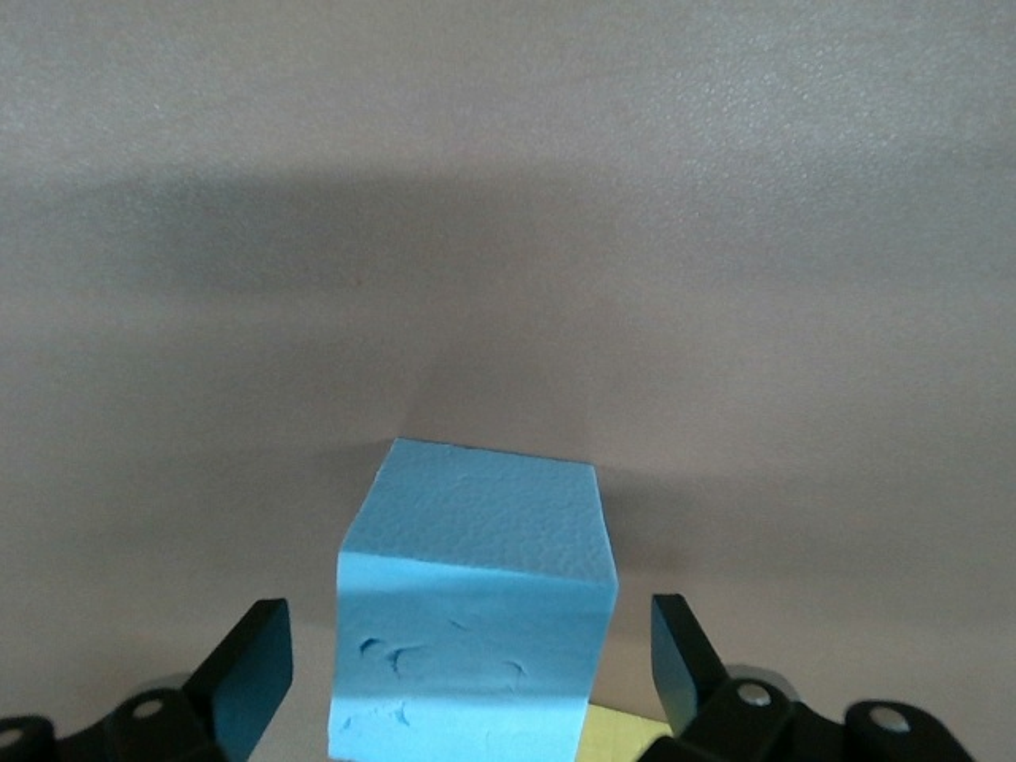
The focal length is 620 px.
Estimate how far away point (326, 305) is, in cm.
16.9
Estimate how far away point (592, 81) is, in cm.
14.9
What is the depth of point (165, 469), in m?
0.187
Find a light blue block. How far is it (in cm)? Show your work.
Pixel: (478, 578)
Edges: (338, 598), (610, 614)
Apparent size = √((610 − 338)² + (614 − 598)²) = 272 px
True size ≈ 5.9 cm
Depth = focal length × true size ÷ apparent size = 620 × 5.9 ÷ 272 = 13.4 cm
